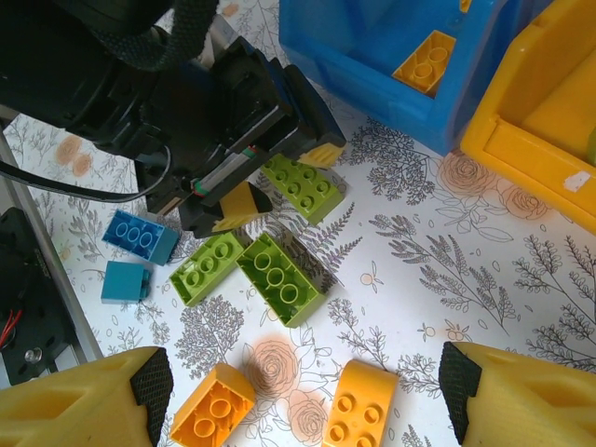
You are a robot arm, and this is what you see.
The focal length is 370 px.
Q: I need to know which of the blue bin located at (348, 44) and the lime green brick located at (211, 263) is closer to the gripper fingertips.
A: the lime green brick
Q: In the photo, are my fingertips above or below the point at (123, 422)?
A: above
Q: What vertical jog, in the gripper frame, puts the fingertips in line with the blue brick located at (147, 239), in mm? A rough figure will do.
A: down 74mm
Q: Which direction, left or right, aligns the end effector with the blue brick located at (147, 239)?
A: left
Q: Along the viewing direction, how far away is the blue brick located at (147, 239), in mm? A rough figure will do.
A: 313mm
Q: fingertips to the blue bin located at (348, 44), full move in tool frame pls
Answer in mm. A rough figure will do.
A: right 43mm, then up 80mm, then forward 282mm
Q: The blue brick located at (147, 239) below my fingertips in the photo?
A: no
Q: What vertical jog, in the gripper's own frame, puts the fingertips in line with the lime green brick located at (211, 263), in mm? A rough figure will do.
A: down 78mm
